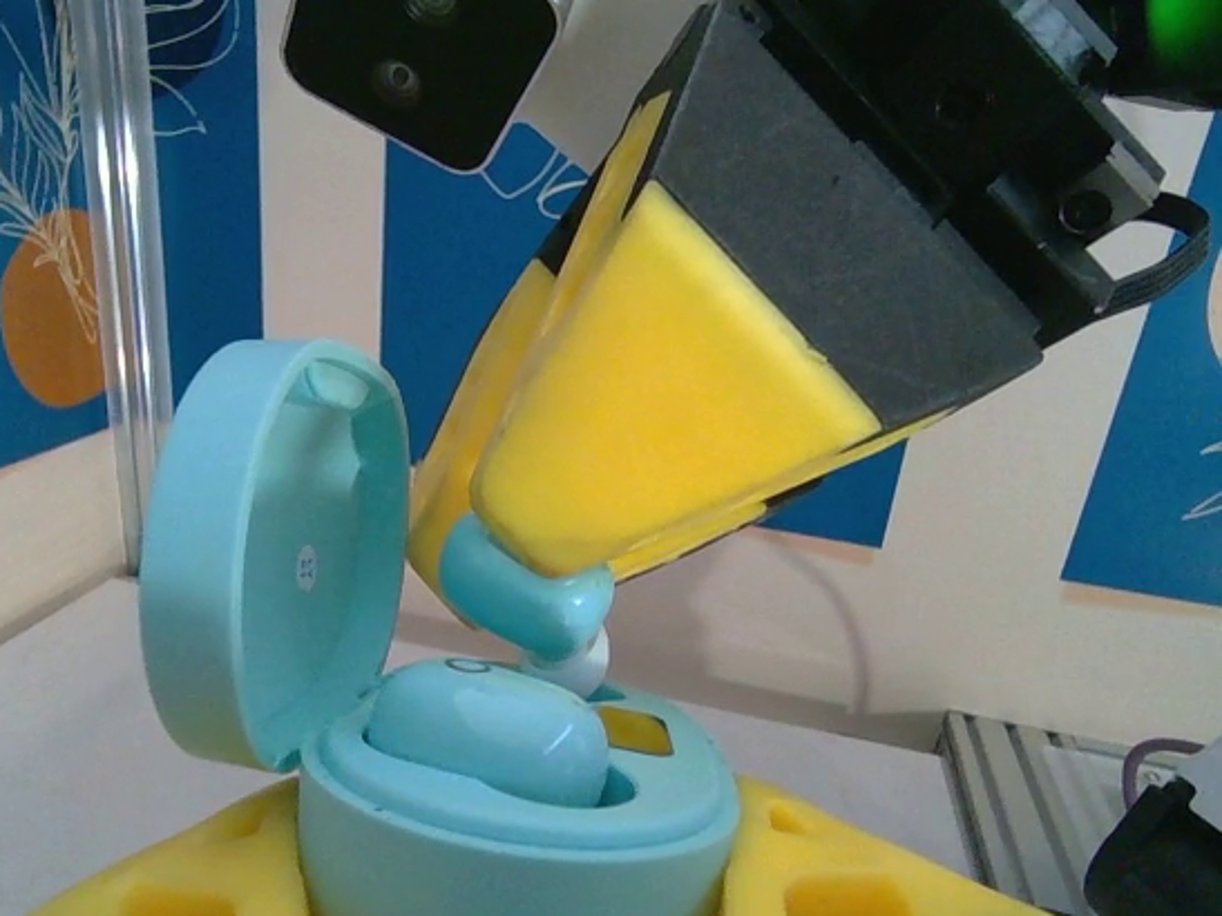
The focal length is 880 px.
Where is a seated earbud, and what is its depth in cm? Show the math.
Location: (465, 716)
Endpoints: (378, 689), (607, 763)
Apparent span = √((607 − 378)² + (763 − 689)²) = 241 px
Real span ≈ 2.2 cm
Distance = focal length × real span / apparent span = 880 × 2.2 / 241 = 8.0 cm
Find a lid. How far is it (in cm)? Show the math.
Location: (275, 526)
Endpoints: (254, 765), (292, 342)
Apparent span = √((292 − 254)² + (765 − 342)²) = 425 px
Real span ≈ 4.1 cm
Distance = focal length × real span / apparent span = 880 × 4.1 / 425 = 8.5 cm
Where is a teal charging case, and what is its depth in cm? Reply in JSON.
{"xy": [494, 905], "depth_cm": 6.7}
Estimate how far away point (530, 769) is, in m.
0.076
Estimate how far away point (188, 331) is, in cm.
78.4
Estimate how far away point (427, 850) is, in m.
0.067
